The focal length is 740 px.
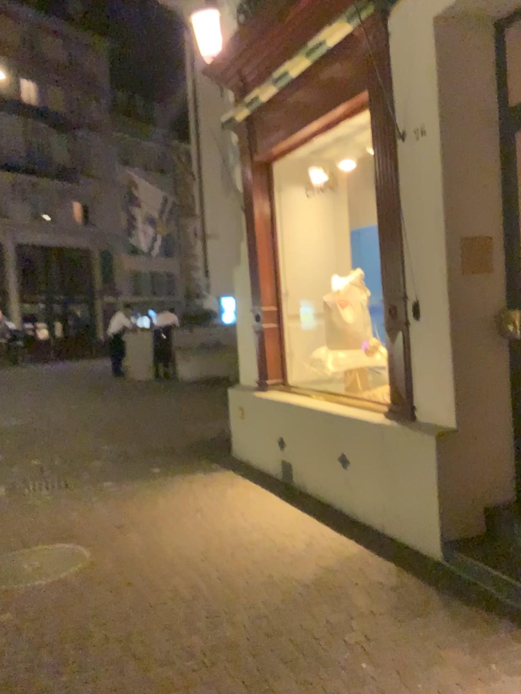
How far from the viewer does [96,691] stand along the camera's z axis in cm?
305

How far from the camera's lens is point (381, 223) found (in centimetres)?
447

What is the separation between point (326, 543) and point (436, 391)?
1222mm

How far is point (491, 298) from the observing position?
4052 millimetres

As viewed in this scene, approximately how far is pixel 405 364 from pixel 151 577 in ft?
6.36

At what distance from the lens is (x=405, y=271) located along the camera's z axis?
436cm

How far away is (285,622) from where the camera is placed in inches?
137

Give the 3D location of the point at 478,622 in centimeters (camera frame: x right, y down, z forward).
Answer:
(96, 122, 326)

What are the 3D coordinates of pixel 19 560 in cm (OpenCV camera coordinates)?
(-153, 136, 476)

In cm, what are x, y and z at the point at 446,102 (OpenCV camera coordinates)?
(100, -131, 389)

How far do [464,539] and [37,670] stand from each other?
2219 mm

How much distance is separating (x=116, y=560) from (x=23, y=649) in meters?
1.12

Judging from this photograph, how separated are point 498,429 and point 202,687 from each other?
84.3 inches

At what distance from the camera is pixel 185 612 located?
371cm

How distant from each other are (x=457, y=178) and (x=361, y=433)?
177 centimetres

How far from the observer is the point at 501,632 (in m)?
3.14

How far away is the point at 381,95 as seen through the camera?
14.3 ft

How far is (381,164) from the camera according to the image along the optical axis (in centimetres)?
438
